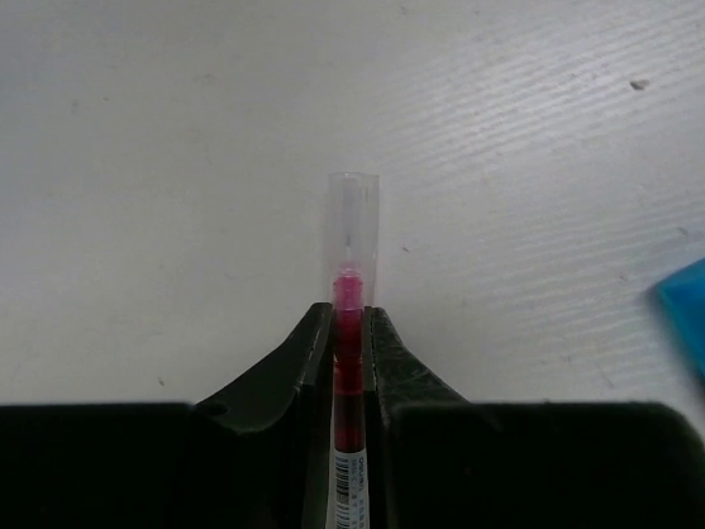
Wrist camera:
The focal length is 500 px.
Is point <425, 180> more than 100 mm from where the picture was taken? Yes.
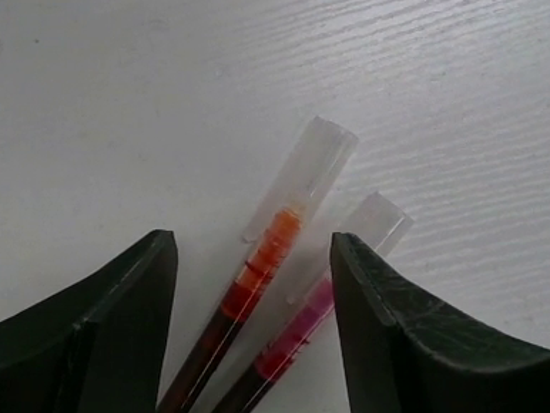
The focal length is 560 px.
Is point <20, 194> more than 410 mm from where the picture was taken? No.
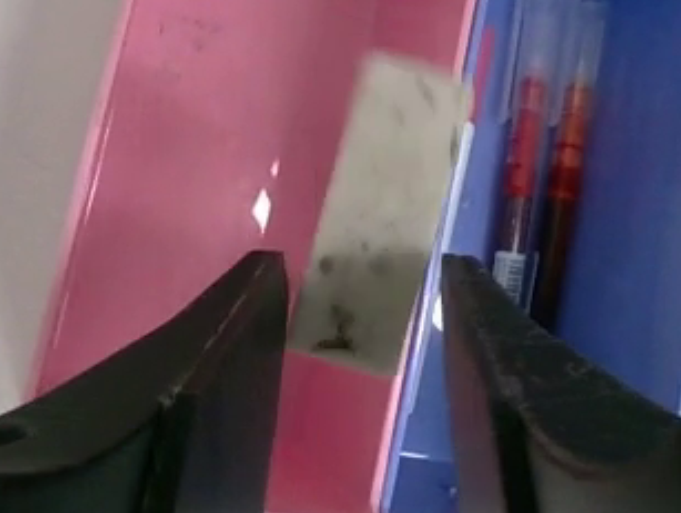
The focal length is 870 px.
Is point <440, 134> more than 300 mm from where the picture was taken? No.
